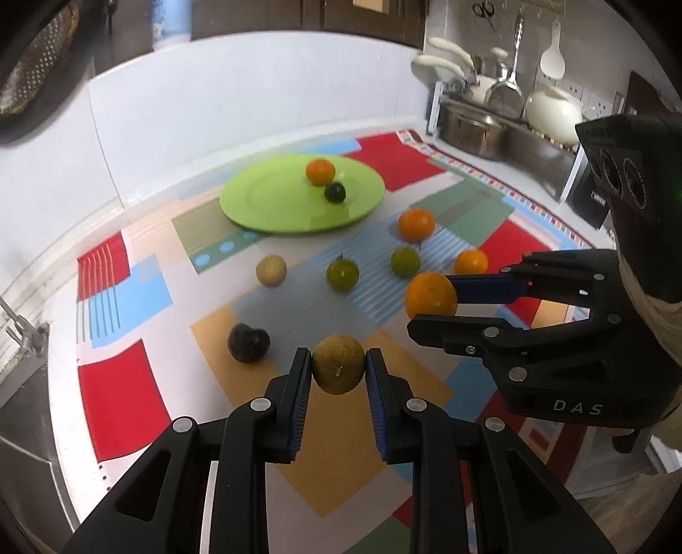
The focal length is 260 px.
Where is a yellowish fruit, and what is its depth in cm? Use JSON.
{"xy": [271, 270], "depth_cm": 21.9}
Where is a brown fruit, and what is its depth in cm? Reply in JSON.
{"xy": [337, 356], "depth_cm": 11.3}
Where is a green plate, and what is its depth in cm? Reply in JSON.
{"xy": [271, 197], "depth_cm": 33.0}
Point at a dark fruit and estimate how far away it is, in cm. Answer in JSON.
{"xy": [247, 345], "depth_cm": 17.0}
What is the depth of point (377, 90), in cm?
43.4
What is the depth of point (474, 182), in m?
0.41
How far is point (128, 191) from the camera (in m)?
0.26
